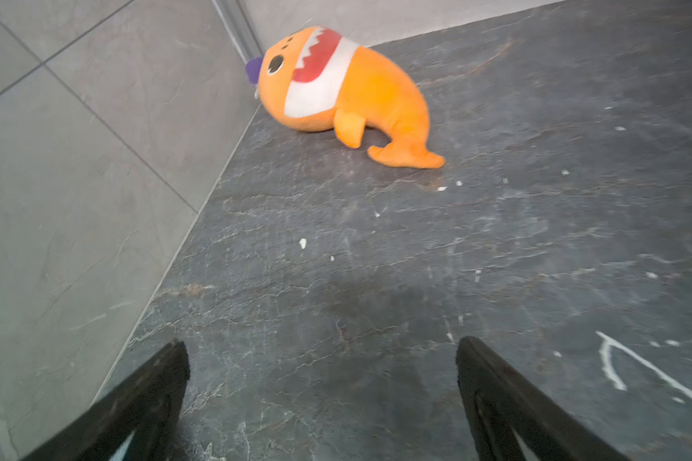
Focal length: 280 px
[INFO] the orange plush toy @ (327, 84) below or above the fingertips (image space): above
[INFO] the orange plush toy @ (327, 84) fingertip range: 246 mm
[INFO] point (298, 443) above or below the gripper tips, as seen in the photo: below
